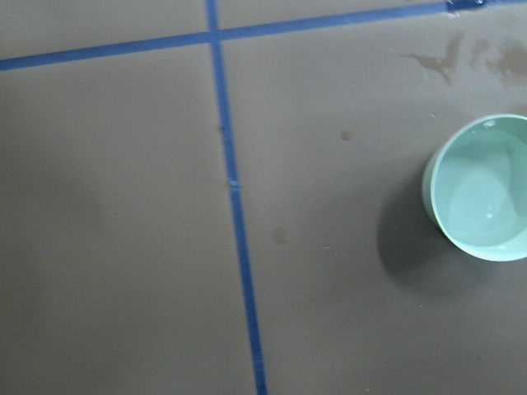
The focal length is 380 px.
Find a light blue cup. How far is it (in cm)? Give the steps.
Pixel: (474, 177)
Edges: (474, 121), (474, 255)
Apparent size = 255 - 121 = 134 px
Actual size: about 11.3 cm
Distance from the camera = focal length * actual size / apparent size = 380 * 11.3 / 134 = 32.0 cm
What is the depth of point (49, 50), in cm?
33.6
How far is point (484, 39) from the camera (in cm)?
34.6
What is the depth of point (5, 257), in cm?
34.3
